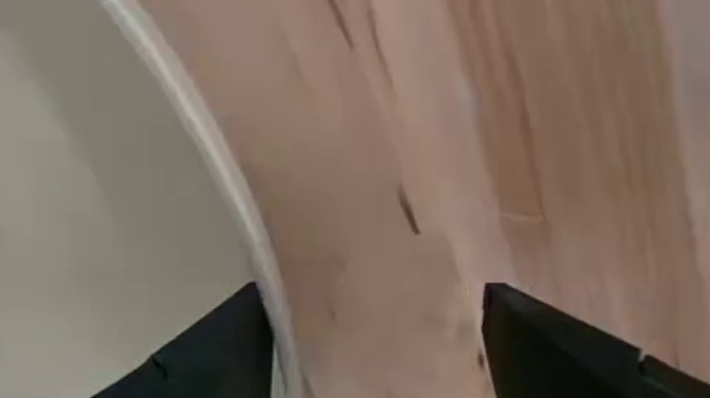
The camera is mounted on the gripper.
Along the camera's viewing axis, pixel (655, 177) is 10.6 centimetres out.
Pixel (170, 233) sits 12.8 centimetres from the camera.
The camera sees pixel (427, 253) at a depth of 12.1 centimetres.
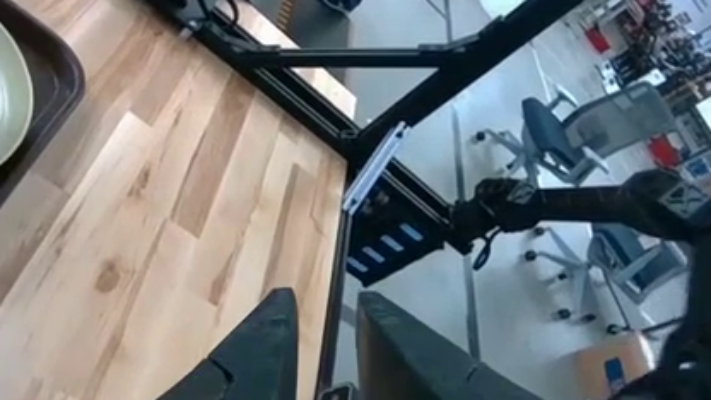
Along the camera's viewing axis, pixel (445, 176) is 334.5 centimetres out.
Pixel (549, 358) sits 332.7 centimetres from the camera.
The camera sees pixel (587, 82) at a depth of 553.3 centimetres.
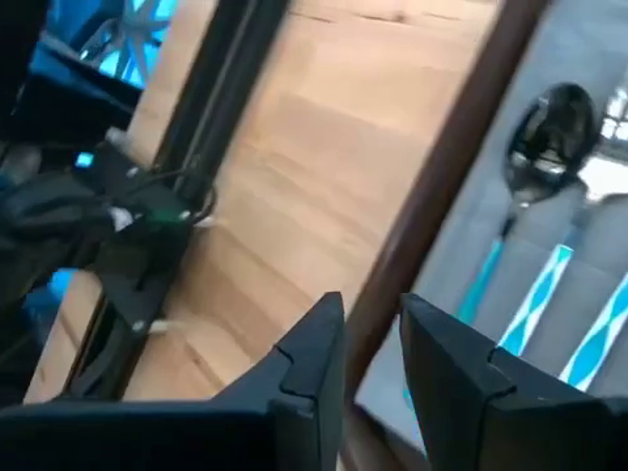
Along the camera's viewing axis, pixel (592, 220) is 17.9 centimetres out.
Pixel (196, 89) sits 39.2 centimetres from the camera.
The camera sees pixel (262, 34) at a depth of 36.1 centimetres.
